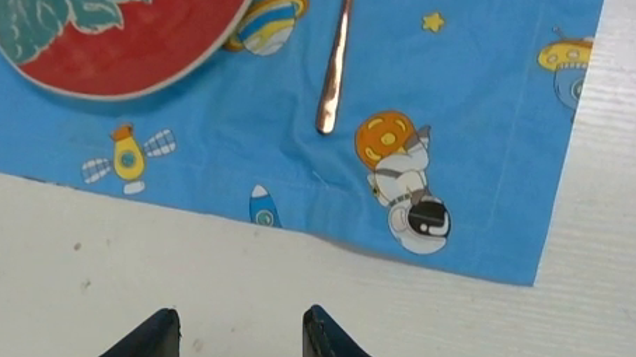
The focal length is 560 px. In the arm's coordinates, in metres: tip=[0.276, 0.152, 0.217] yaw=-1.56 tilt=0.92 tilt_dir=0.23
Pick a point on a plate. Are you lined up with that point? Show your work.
Plate: at (105, 3)
Going straight down, the gripper lands at: (339, 280)
Error right in the image: about -0.143 m
Error up in the image: about 0.179 m
Image right, in the arm's axes = (cos(yaw), sin(yaw)) = (cos(-1.56), sin(-1.56)) = (0.011, -1.000)
Image up, in the arm's axes = (-sin(yaw), cos(yaw)) = (1.000, 0.011)
Move = error right * image right + error up * image up = -0.143 * (0.011, -1.000) + 0.179 * (1.000, 0.011) = (0.177, 0.145) m
Target = tip + move = (0.276, 0.152) + (0.177, 0.145) = (0.453, 0.297) m
Distance to move = sqrt(0.177^2 + 0.145^2) = 0.229 m
Lined up (within 0.02 m)? 0.229 >= 0.02, so no
